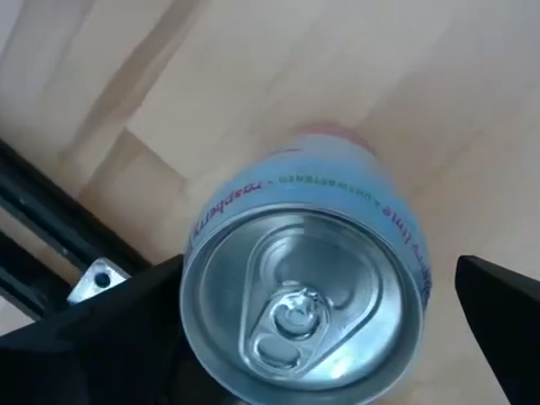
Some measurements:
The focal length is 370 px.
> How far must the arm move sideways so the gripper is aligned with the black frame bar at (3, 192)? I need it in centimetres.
Left 16.8 cm.
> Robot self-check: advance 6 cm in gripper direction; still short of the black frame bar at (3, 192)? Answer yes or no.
Yes.
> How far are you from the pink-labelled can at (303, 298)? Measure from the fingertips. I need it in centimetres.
2.8 cm.
